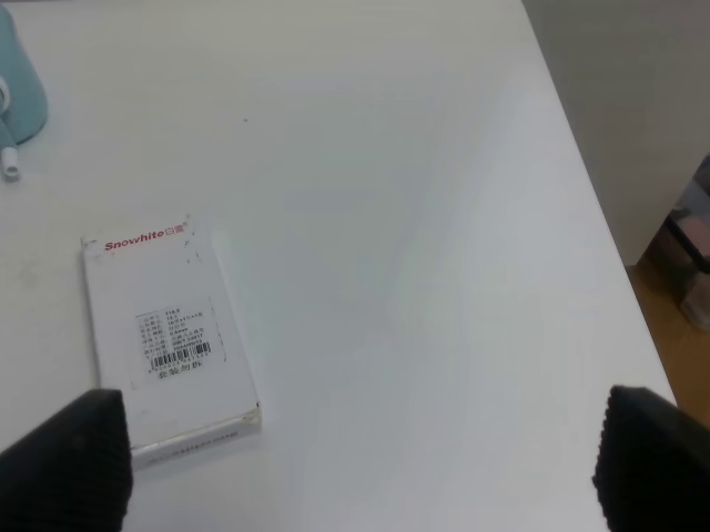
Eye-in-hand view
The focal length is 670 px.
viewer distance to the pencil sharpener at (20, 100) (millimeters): 466
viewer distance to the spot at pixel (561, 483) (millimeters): 352
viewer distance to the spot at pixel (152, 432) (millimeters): 344
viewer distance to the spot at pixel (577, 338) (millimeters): 404
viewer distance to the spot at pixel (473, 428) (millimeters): 368
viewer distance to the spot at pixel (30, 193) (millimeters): 462
